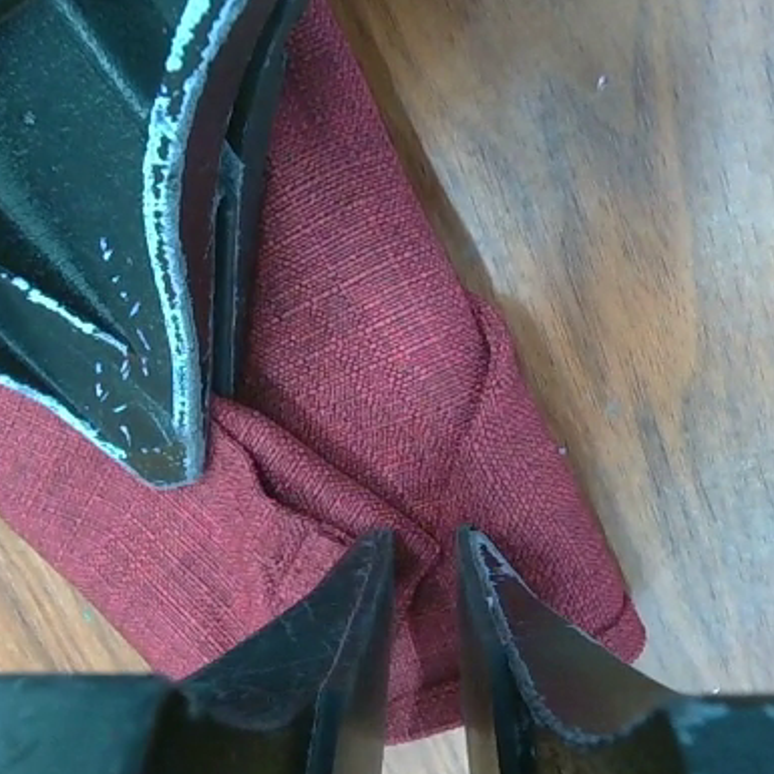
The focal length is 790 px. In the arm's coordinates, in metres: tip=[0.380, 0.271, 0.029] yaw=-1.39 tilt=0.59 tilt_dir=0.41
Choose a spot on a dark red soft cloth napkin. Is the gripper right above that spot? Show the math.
Dark red soft cloth napkin: at (387, 417)
Where the gripper would land: (421, 544)
Error right in the picture ≈ -0.007 m
Error up in the picture ≈ 0.025 m
Picture right, in the arm's axes = (cos(yaw), sin(yaw)) = (cos(-1.39), sin(-1.39)) = (0.180, -0.984)
Picture up, in the arm's axes = (-sin(yaw), cos(yaw)) = (0.984, 0.180)
Move = error right × picture right + error up × picture up = -0.007 × (0.180, -0.984) + 0.025 × (0.984, 0.180) = (0.023, 0.011) m
Goal = tip + move = (0.380, 0.271) + (0.023, 0.011) = (0.403, 0.282) m
Distance to move = √(0.023² + 0.011²) = 0.025 m
Lined up (within 0.02 m)? 0.025 ≥ 0.02, so no
